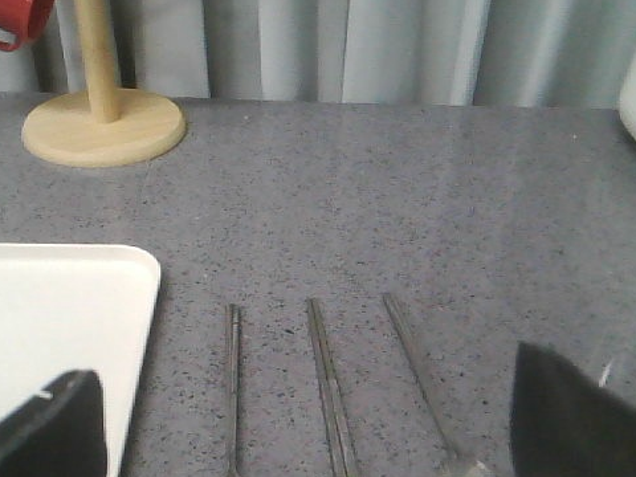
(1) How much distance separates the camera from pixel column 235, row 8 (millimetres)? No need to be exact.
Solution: Approx. 669 mm.
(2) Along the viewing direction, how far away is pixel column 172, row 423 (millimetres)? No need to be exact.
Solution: Approx. 356 mm.
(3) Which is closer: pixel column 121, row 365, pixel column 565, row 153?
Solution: Pixel column 121, row 365.
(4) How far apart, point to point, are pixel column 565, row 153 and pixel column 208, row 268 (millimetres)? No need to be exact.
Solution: Approx. 380 mm.
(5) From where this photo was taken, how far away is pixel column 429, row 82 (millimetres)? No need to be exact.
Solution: Approx. 722 mm.
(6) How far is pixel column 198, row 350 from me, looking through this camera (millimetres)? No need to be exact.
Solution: Approx. 401 mm.
